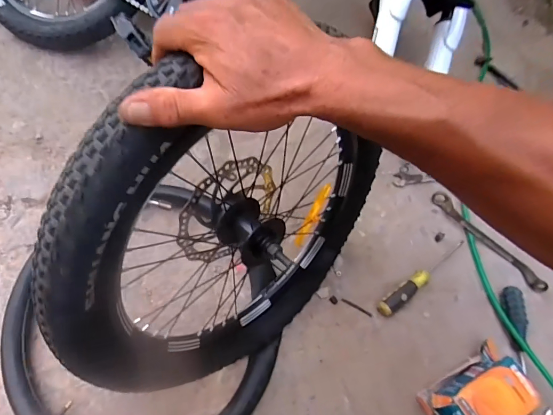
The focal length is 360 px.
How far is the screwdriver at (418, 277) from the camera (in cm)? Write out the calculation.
Edges: (378, 311), (464, 241)
Real size across the line of sight ≈ 18.6 cm
Apparent size = √((464 - 378)² + (311 - 241)²) = 111 px
Distance = focal length × real size / apparent size = 360 × 18.6 / 111 = 60.3 cm
